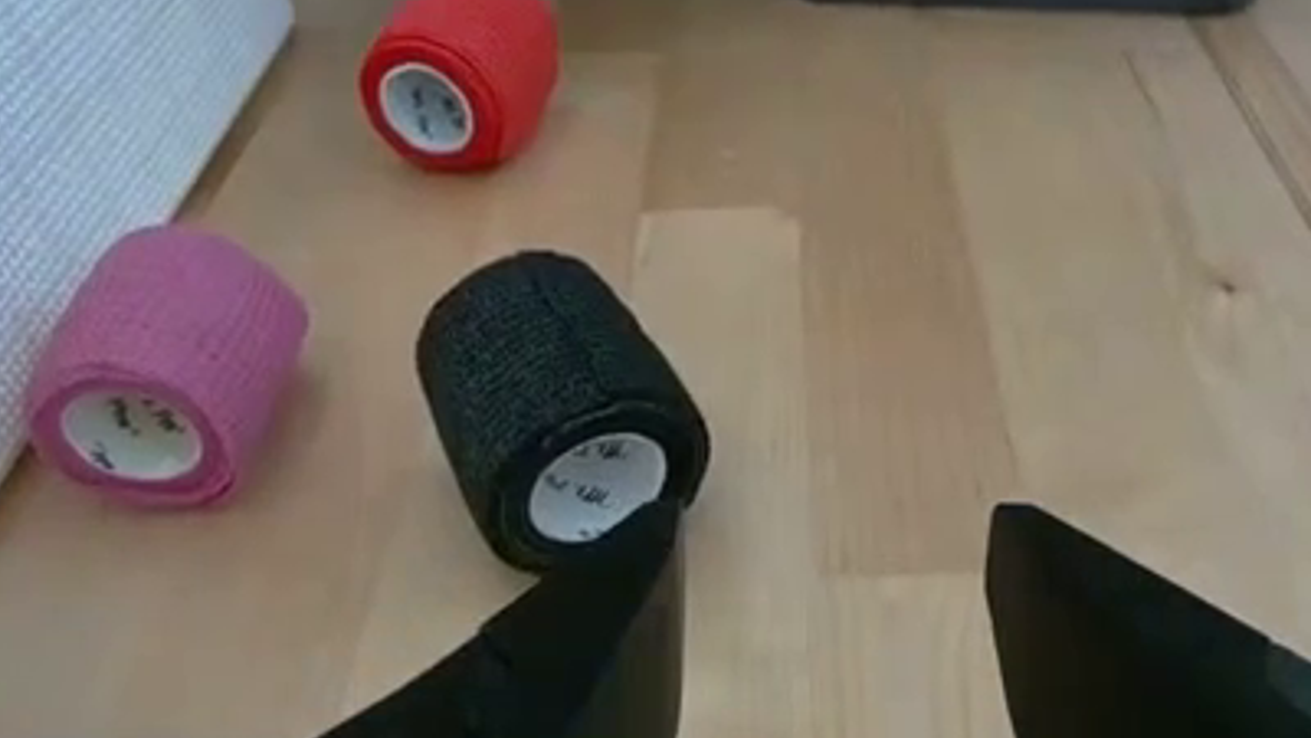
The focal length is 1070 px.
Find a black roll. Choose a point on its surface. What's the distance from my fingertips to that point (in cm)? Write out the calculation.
Where the fingertips would meet: at (829, 551), depth ≈ 11.0 cm
Black roll: at (571, 431), depth ≈ 21.3 cm
Forward = object depth - fingertip depth = 21.3 - 11.0 = 10.3 cm
Right of the fingertips ≈ -4.2 cm
Down from the fingertips ≈ -0.6 cm
Distance = √(forward² + right² + down²) = √(10.3² + (-4.2)² + (-0.6)²) = 11.1 cm
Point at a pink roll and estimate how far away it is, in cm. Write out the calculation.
Position in the image: (172, 355)
Edge pixels: (107, 495), (224, 241)
Span in the image = √((224 - 107)² + (495 - 241)²) = 280 px
Actual span ≈ 6.8 cm
Distance from the camera = focal length × actual span / span in the image = 1070 × 6.8 / 280 = 26.0 cm
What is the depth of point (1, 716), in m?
0.23
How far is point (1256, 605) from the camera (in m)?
0.22
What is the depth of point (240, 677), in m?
0.24
